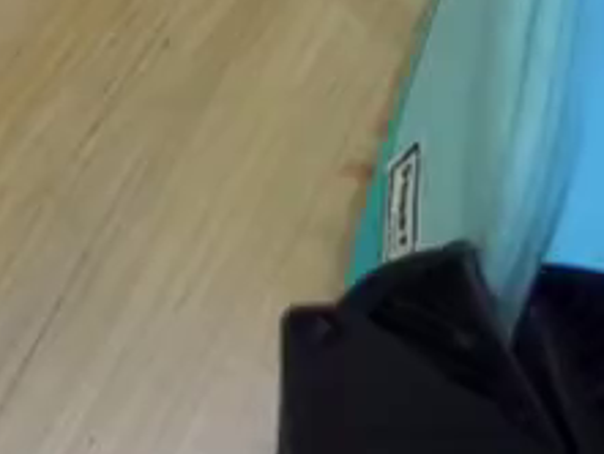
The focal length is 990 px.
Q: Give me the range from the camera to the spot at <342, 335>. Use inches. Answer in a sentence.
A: Looking through the camera, the spot at <342, 335> is about 5.3 inches away.
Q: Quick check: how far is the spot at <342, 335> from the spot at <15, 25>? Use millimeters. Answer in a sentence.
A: The spot at <15, 25> lies at a distance from the spot at <342, 335> of about 226 millimeters.
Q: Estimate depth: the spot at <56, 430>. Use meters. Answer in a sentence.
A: From where the picture was taken, the spot at <56, 430> is about 0.259 meters away.
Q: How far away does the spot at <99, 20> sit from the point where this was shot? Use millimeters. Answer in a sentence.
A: The depth of the spot at <99, 20> is 321 millimeters.
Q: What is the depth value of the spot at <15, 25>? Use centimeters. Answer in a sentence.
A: In this image, the depth of the spot at <15, 25> is roughly 32.0 centimeters.
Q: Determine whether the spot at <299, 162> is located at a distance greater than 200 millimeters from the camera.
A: Yes.
